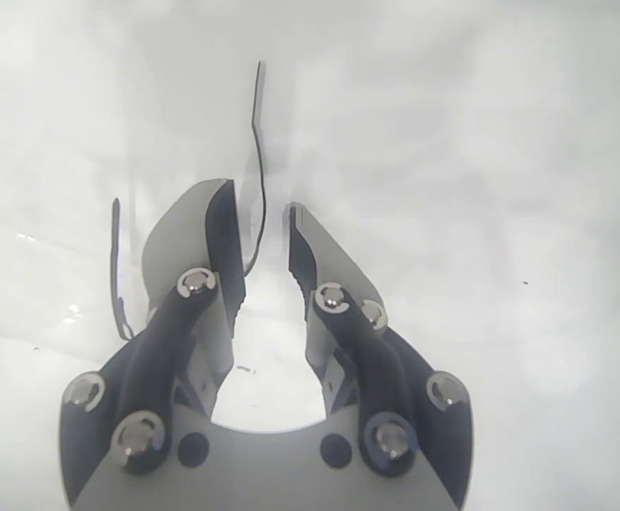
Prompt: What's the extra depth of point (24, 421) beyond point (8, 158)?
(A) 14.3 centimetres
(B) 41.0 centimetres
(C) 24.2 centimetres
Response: A

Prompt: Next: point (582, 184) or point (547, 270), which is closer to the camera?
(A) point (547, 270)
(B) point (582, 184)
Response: B

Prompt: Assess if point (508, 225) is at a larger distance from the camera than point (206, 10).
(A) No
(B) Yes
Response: B

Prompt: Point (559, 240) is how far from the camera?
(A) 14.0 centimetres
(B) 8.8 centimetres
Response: A

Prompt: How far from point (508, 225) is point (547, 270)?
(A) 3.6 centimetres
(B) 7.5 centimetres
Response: A

